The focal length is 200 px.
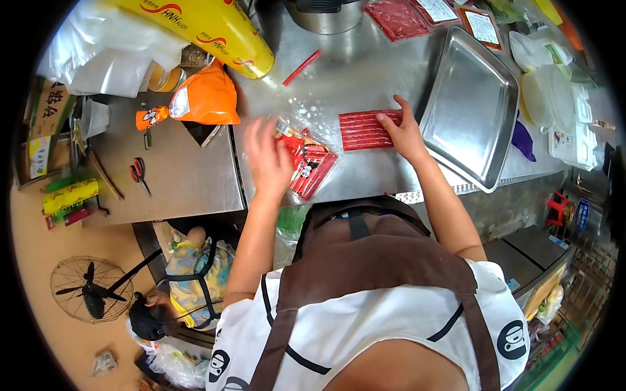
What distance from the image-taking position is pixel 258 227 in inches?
13.66

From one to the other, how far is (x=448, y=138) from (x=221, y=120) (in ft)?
1.737

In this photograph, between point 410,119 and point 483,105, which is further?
point 483,105

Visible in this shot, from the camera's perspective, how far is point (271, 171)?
33.4 cm

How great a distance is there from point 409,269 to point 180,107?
53.7cm

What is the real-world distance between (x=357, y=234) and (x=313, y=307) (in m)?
0.165

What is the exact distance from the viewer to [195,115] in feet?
1.185

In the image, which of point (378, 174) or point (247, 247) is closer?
point (247, 247)

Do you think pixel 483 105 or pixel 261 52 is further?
pixel 483 105

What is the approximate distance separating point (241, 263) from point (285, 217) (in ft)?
2.242

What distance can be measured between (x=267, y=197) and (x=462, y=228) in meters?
0.355

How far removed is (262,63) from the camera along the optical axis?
0.363m

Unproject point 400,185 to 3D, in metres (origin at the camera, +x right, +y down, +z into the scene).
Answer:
(0.241, -0.032, 0.551)

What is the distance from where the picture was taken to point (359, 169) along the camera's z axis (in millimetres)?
436

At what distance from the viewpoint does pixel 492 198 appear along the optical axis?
4.234ft

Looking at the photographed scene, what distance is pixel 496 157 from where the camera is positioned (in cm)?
38.1

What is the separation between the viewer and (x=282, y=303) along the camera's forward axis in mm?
208

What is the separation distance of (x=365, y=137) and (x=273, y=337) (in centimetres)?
38.1

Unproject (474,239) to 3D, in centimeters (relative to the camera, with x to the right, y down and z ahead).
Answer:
(28.7, 7.8, 28.0)

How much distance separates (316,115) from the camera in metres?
0.417

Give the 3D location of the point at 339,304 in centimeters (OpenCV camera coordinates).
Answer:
(2.4, 11.8, 19.7)
